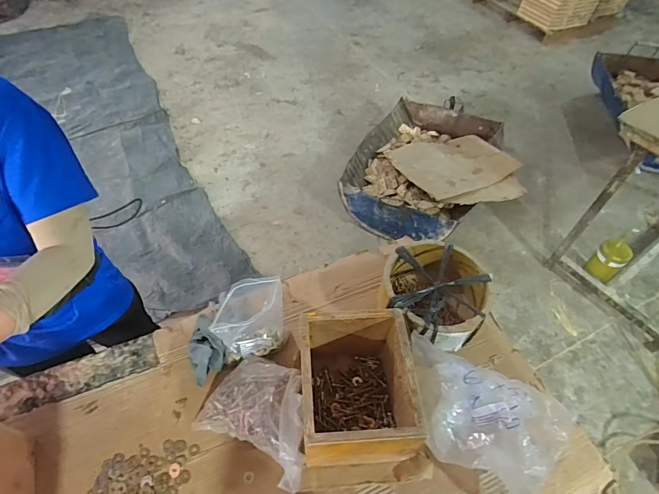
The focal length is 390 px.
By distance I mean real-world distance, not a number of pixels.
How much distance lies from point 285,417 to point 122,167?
1.952 metres

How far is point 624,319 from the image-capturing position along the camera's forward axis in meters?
1.627

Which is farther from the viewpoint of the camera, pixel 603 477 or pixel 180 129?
pixel 180 129

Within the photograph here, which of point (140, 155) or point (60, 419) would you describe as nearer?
point (60, 419)

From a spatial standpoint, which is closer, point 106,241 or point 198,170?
point 106,241

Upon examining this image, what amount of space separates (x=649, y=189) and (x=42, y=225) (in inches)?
103.77

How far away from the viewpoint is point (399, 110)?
2181mm

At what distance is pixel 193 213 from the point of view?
1939mm

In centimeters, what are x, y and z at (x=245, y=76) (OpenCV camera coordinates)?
(-55.4, -111.7, 258.9)

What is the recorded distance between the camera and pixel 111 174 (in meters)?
2.089

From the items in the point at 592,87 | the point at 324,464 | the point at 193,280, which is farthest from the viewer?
the point at 592,87

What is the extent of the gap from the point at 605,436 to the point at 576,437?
3.284 ft

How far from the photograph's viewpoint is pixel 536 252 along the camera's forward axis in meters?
1.846

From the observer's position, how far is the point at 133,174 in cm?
207.1

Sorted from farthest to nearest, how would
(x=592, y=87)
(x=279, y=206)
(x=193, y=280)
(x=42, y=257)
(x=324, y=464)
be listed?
(x=592, y=87)
(x=279, y=206)
(x=193, y=280)
(x=324, y=464)
(x=42, y=257)

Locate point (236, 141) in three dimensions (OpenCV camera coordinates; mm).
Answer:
(-531, -602, 2254)

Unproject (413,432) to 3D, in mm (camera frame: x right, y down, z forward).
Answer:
(120, 264, 563)

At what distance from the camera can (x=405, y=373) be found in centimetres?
62.8

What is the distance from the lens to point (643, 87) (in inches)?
84.92

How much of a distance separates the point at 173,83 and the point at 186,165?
29.35 inches

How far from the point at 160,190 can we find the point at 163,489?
161.4 centimetres

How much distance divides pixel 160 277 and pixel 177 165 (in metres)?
0.689

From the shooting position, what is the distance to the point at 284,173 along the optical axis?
214.0cm
